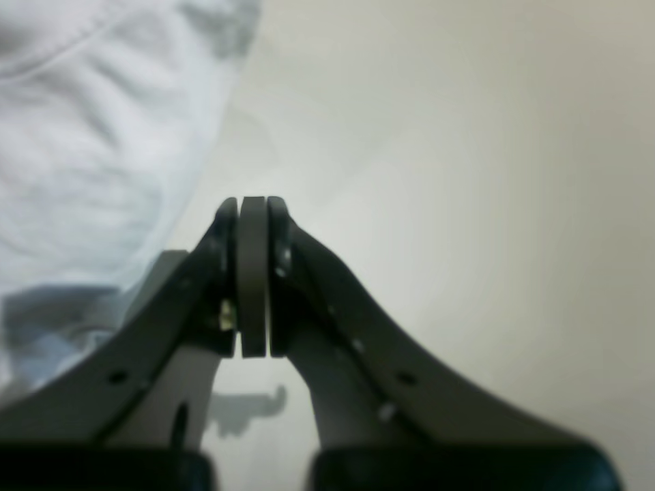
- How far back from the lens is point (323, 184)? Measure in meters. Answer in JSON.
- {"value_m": 0.234}
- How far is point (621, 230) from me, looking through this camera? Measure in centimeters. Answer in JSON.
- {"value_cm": 33.7}
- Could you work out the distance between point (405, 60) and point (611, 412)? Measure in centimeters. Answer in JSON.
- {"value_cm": 31.2}
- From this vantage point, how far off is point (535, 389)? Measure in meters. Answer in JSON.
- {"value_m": 0.287}
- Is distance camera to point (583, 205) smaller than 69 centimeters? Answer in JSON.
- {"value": true}
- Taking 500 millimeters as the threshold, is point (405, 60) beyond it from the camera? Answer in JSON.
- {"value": false}
